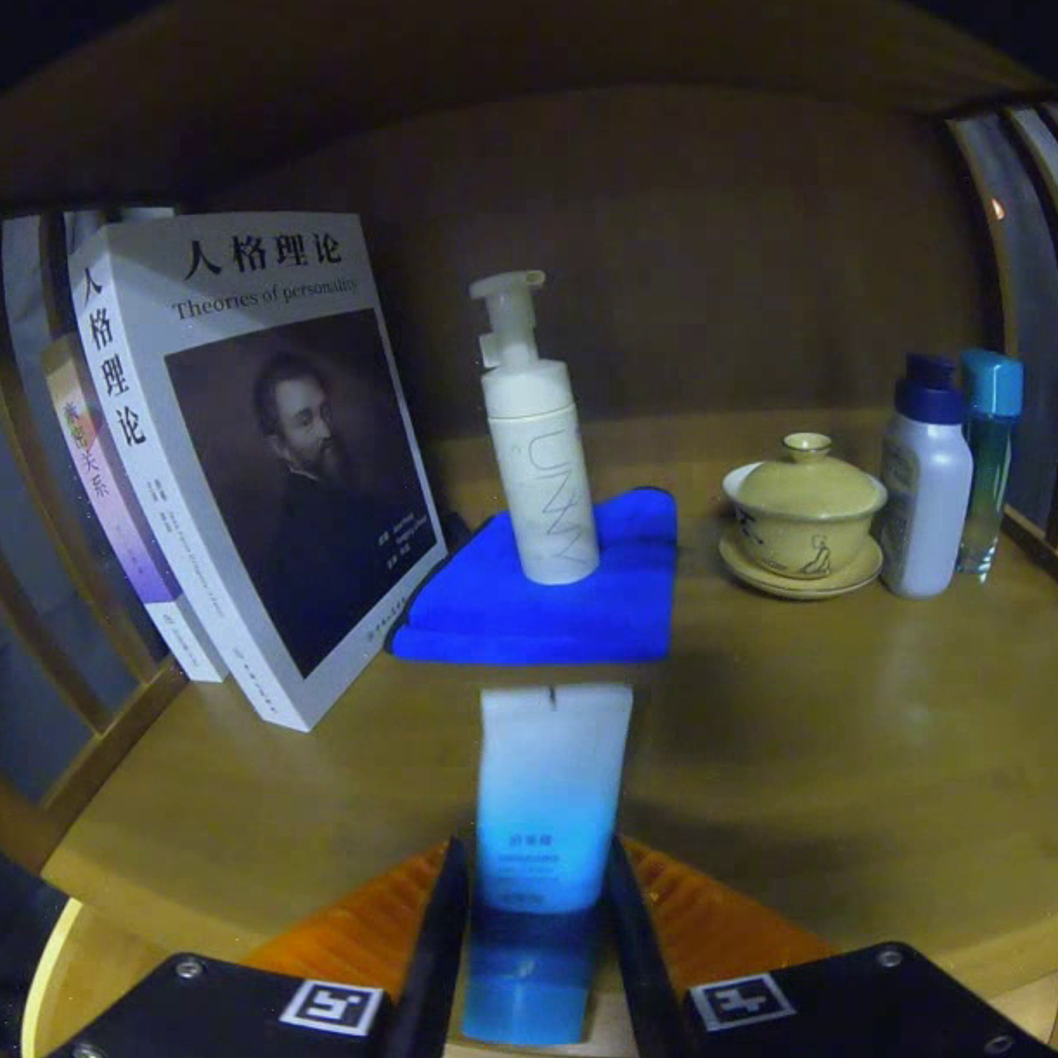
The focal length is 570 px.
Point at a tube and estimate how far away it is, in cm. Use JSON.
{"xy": [548, 830], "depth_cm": 13.2}
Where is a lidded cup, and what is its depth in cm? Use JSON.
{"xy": [806, 508], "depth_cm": 23.1}
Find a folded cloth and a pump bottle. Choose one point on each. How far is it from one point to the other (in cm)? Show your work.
Folded cloth: pixel (598, 615), depth ≈ 25.7 cm
Pump bottle: pixel (541, 451), depth ≈ 25.5 cm
Gap in the image plane ≈ 9.1 cm
Depth gap = 25.7 - 25.5 = 0.2 cm
Total distance = √(gap in the image plane² + depth gap²) = √(9.1² + 0.2²) = 9.1 cm
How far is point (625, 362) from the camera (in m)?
0.316
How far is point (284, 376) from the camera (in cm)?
21.2
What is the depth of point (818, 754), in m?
0.185
